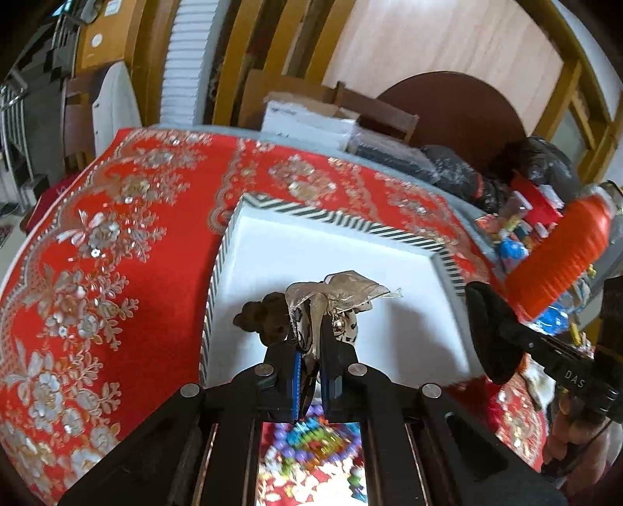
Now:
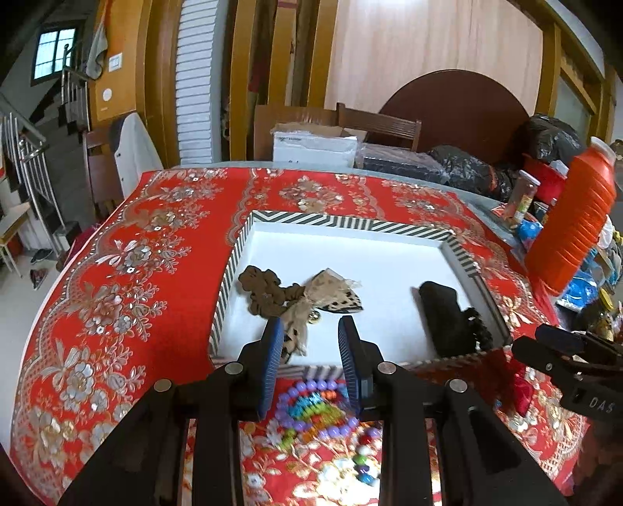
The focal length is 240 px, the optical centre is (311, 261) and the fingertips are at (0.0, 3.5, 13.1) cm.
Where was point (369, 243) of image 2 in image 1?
[365, 246]
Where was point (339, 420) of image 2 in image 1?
[339, 447]
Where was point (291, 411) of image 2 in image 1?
[289, 438]
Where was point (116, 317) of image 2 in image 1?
[80, 316]
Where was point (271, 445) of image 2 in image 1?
[270, 472]
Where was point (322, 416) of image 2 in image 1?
[321, 443]
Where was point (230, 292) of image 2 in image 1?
[217, 296]
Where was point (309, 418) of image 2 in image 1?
[307, 444]
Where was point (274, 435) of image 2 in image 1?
[274, 464]
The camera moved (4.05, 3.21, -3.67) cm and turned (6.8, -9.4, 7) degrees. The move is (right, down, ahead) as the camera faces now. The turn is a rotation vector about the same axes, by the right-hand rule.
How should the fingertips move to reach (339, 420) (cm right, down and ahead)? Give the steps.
Same point in image 1: (339, 447)
Lens distortion: too large to triangulate
Depth ≈ 15.7 cm
Right of the camera ≈ 2.2 cm
Down from the camera ≈ 12.4 cm
From the fingertips = (right, down, depth) − fingertips = (2.2, 12.4, 15.7) − (0.0, 3.5, 13.1) = (2.2, 8.9, 2.6) cm
If I closed now, would that point be between the fingertips? no
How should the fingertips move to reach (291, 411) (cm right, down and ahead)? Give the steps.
Same point in image 1: (289, 438)
Lens distortion: too large to triangulate
Depth ≈ 16.6 cm
Right of the camera ≈ -1.6 cm
Down from the camera ≈ 12.1 cm
From the fingertips = (right, down, depth) − fingertips = (-1.6, 12.1, 16.6) − (0.0, 3.5, 13.1) = (-1.6, 8.6, 3.5) cm
If I closed now, would that point be between the fingertips? no
